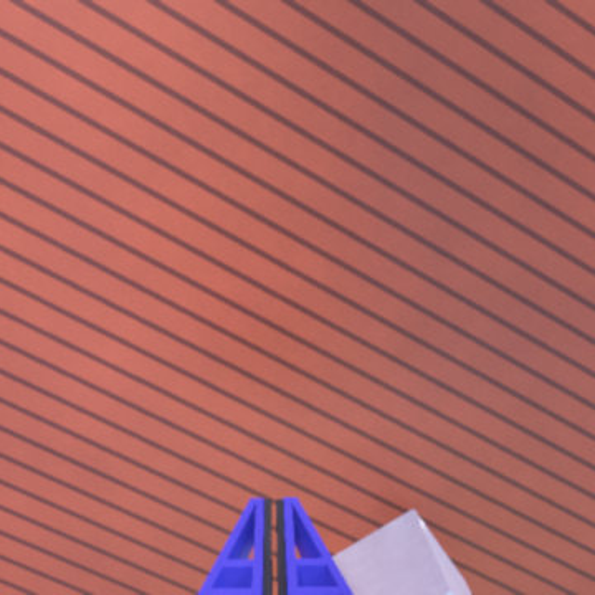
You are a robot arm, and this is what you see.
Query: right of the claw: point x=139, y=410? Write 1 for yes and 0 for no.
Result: 0
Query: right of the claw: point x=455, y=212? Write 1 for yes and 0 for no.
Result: 1
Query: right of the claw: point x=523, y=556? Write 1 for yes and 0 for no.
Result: 1
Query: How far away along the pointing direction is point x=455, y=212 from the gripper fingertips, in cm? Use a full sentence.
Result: Counting only the direction the gripper points, point x=455, y=212 is ahead of the jaw tips by 6 centimeters.
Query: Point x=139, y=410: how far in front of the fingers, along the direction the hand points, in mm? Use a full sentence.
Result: Only counting the approach direction, point x=139, y=410 is forward of the fingertip plane by 56 millimeters.
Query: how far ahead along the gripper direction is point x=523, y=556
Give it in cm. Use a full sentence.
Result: For the fingertips to be even with point x=523, y=556, the arm must advance 6 centimeters.
